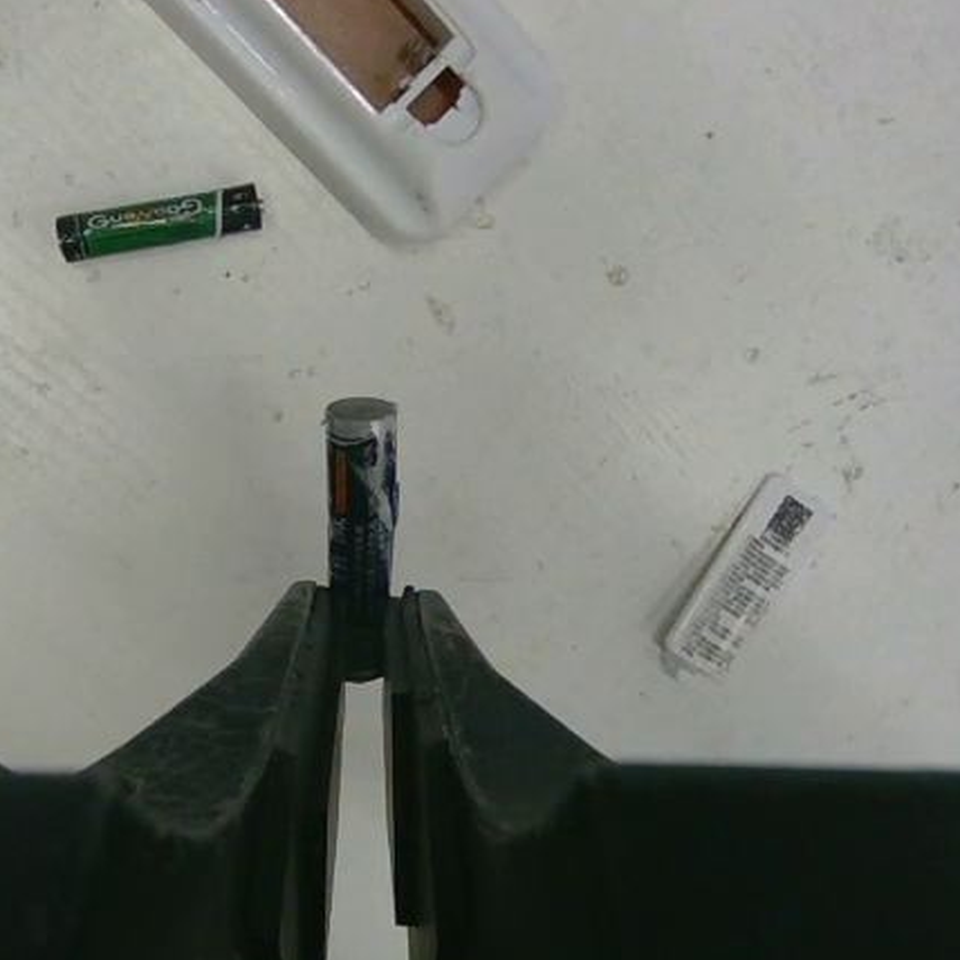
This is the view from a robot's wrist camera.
1. Would sliding the barcode label located at (761,557) leftward in the image start closing the horizontal gap to the green battery located at (207,216)?
yes
2. Suppose the photo fades out column by column, beginning on the left. Is the barcode label located at (761,557) gone before the middle of the picture?
no
